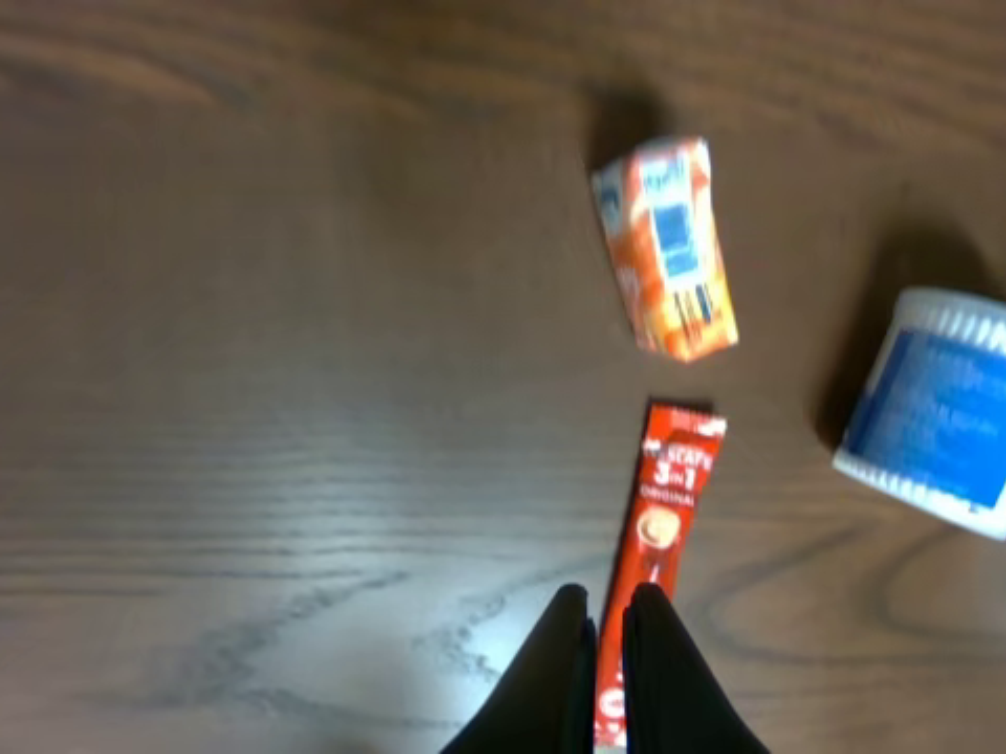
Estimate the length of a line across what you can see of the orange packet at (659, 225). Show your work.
Real size ≈ 7.8 cm
Edge pixels: (646, 142), (682, 359)
Size in pixels = √((682 − 646)² + (359 − 142)²) = 220 px
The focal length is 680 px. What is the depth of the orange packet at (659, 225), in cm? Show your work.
Distance from the camera = focal length × real size / size in pixels = 680 × 7.8 / 220 = 24.1 cm
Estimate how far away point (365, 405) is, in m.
0.267
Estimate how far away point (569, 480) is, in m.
0.294
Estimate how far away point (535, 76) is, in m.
0.269
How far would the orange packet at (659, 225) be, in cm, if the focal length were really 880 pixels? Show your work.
Distance from the camera = focal length × real size / size in pixels = 880 × 7.8 / 220 = 31.2 cm
